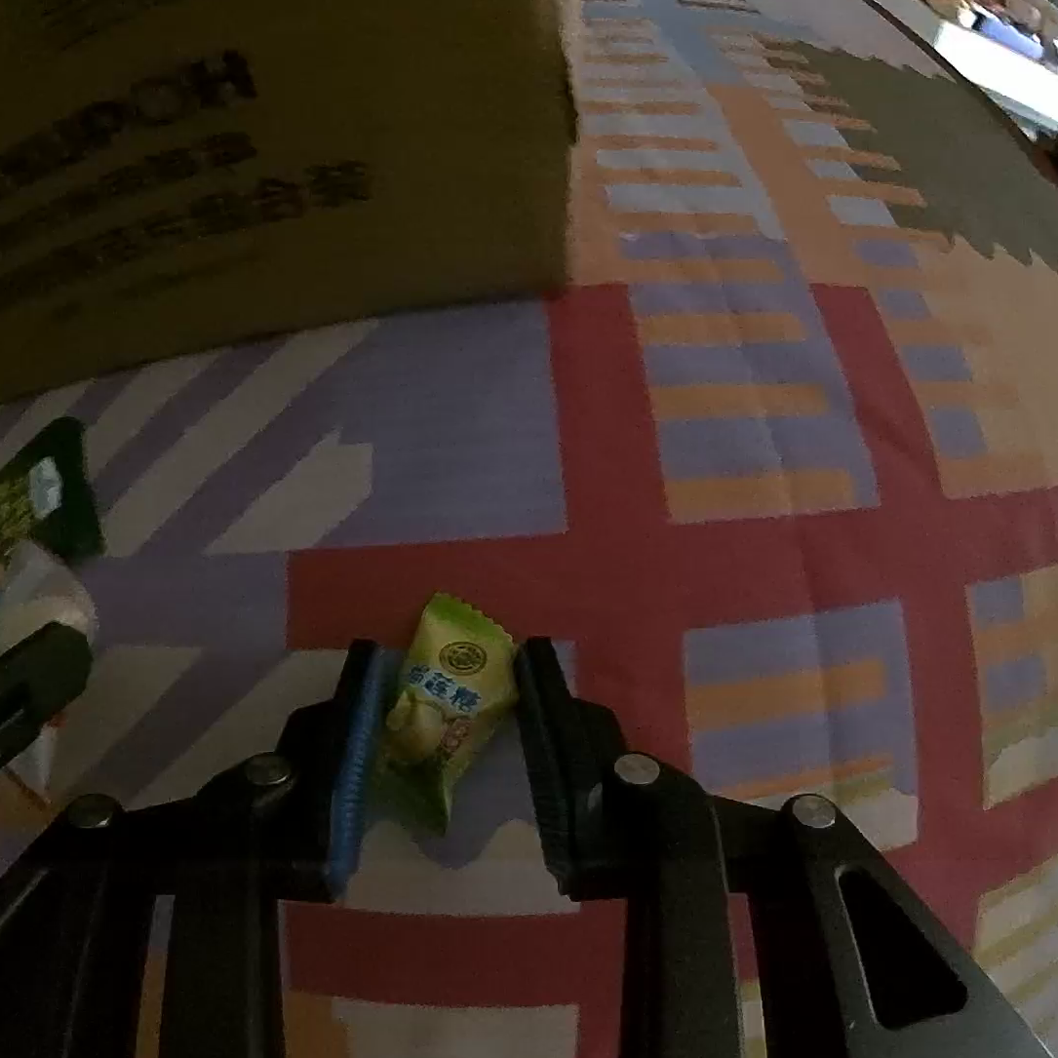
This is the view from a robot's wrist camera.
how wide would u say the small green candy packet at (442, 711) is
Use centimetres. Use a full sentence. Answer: To fit around the small green candy packet at (442, 711), the fingers should spread 2.1 cm.
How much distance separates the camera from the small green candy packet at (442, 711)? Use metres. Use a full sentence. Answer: From the viewpoint of this photo, the small green candy packet at (442, 711) is 0.113 m away.
